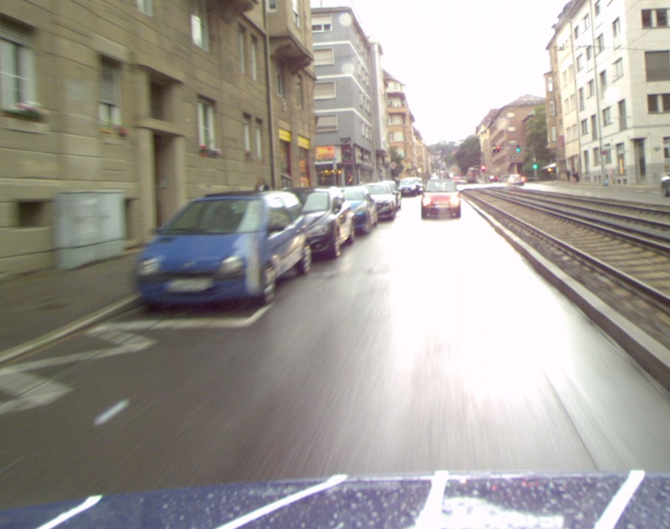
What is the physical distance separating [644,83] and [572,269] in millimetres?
41467

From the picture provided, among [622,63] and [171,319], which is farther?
[622,63]

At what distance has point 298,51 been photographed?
25.8m

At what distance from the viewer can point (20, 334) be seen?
24.1 ft

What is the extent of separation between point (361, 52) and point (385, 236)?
3962 cm

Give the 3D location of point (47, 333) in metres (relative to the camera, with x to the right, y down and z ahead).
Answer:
(-3.04, 0.68, 7.30)

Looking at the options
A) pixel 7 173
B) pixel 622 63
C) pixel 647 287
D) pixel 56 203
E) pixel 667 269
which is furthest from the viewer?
pixel 622 63

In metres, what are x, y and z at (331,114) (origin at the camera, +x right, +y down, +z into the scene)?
(0.11, -12.48, 47.59)

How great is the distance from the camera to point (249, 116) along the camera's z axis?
2134cm

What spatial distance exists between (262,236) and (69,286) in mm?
3982

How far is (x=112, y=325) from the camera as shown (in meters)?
7.73

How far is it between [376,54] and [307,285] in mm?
53989

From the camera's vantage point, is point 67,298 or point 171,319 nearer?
point 171,319

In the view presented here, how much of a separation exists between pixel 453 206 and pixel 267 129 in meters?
7.99

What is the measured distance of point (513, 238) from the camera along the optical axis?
528 inches

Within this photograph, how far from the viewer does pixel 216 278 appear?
734 cm

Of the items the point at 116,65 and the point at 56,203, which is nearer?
the point at 56,203

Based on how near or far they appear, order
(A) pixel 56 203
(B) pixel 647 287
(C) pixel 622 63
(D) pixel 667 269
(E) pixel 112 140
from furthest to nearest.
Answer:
(C) pixel 622 63
(E) pixel 112 140
(A) pixel 56 203
(D) pixel 667 269
(B) pixel 647 287

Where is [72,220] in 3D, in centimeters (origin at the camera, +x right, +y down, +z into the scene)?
(-431, -85, 1097)

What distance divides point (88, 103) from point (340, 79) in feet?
123

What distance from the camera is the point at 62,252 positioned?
36.2 ft

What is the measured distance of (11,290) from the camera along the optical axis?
403 inches

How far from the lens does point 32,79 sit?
10.8m
